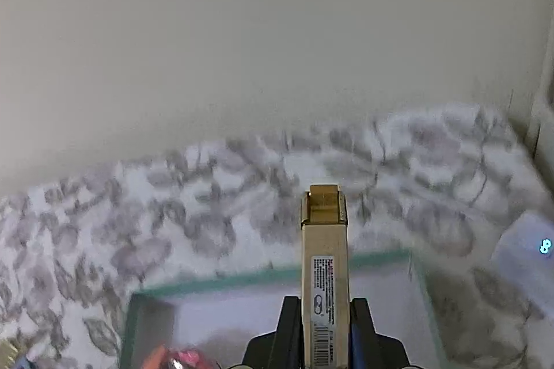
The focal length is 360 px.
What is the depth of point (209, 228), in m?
0.326
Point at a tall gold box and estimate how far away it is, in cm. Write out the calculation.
Location: (325, 298)
Edge pixels: (302, 300), (350, 300)
Apparent span = 350 − 302 = 48 px
True span ≈ 1.5 cm
Distance = focal length × true span ÷ apparent span = 360 × 1.5 ÷ 48 = 11.2 cm
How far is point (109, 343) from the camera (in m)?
0.260
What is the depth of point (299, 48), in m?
0.349
